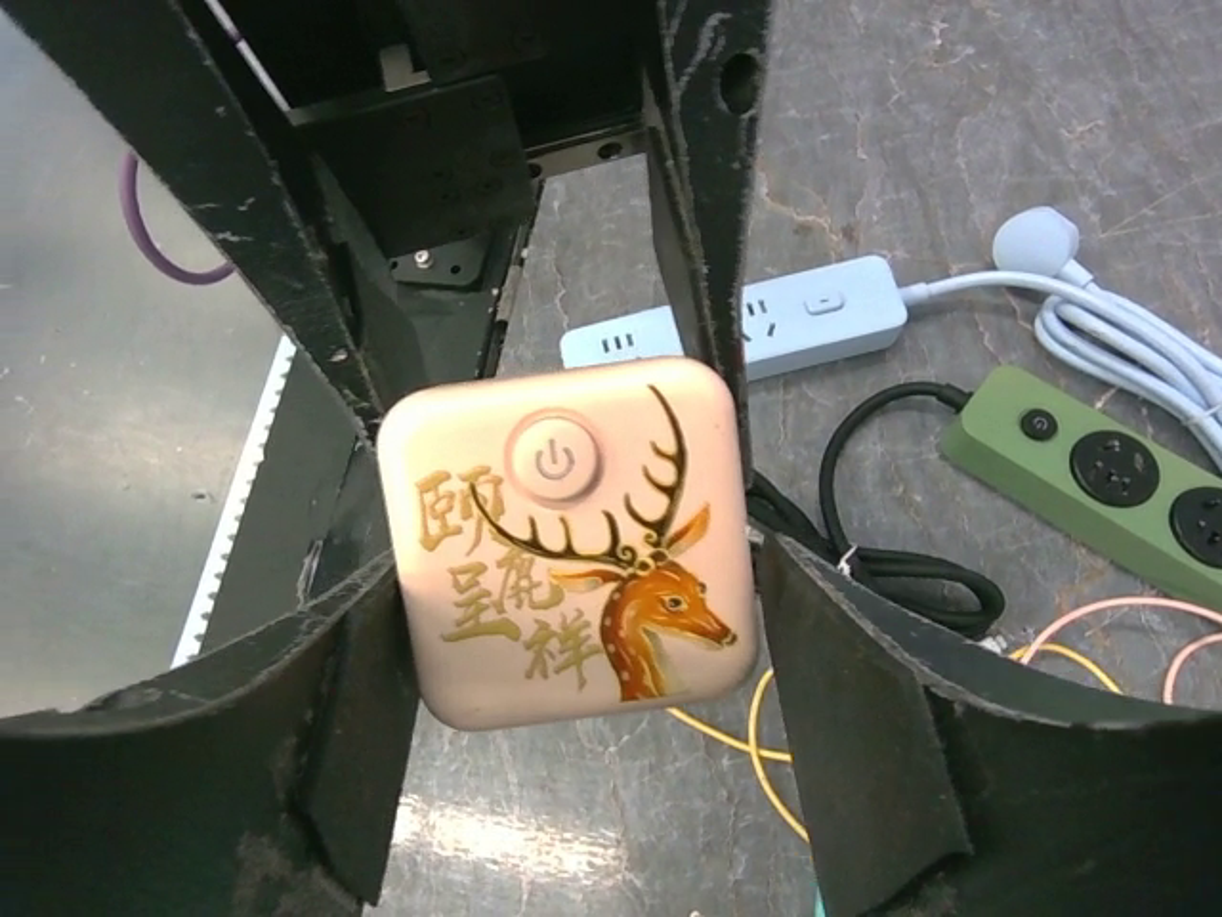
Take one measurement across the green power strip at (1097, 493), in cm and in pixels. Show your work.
True size ≈ 5.2 cm
Edges: (1074, 535), (1132, 432)
Apparent size = √((1132 - 1074)² + (535 - 432)²) = 118 px
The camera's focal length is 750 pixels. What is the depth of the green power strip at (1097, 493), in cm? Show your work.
Depth = focal length · true size / apparent size = 750 · 5.2 / 118 = 33.1 cm
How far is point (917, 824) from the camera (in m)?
0.084
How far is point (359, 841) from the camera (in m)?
0.113
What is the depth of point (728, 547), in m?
0.117
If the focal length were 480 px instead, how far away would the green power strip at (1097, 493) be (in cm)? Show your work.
Depth = focal length · true size / apparent size = 480 · 5.2 / 118 = 21.2 cm
